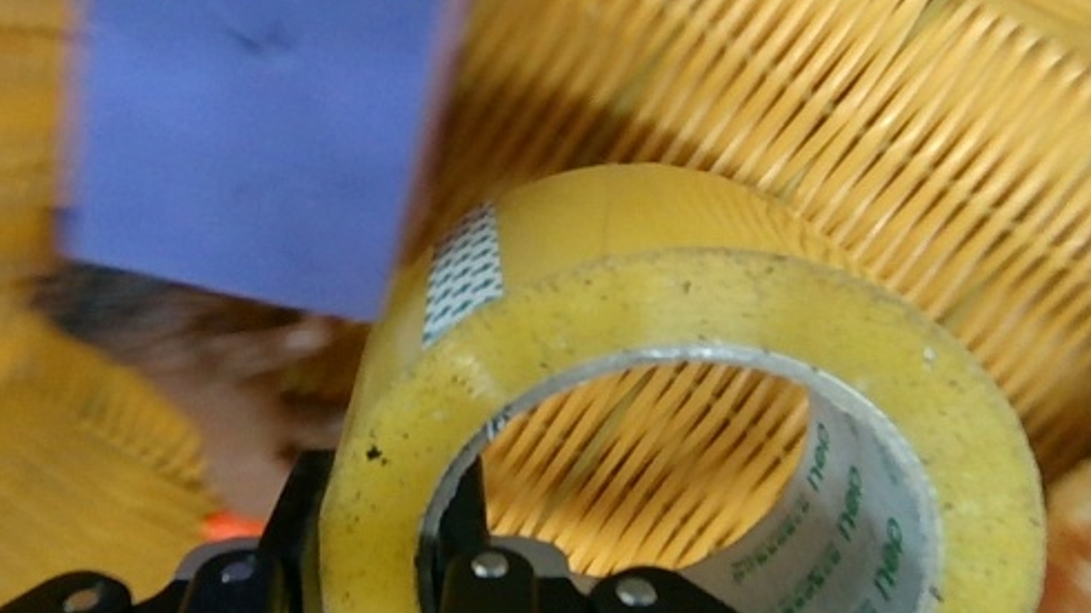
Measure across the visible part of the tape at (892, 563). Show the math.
Physical size ≈ 9.7 cm
Edges: (343, 438), (1023, 438)
Size in pixels = 1023 − 343 = 680 px
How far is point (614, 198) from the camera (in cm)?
13.9
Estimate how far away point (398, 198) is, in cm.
13.6
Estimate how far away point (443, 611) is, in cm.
10.7
